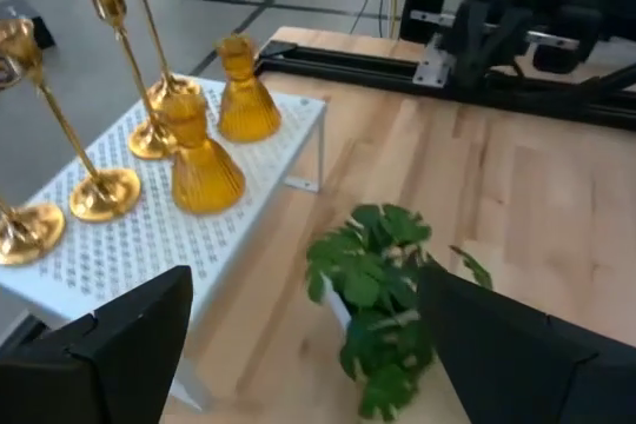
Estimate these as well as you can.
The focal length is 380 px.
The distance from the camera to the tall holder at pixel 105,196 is 34.8 cm.
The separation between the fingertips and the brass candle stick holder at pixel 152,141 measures 33.0 cm.
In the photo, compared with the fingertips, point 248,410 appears lower.
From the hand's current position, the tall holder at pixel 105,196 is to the left.
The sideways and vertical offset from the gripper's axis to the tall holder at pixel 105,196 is 16.3 cm to the left and 4.6 cm down.
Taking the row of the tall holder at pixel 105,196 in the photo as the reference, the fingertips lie below it.
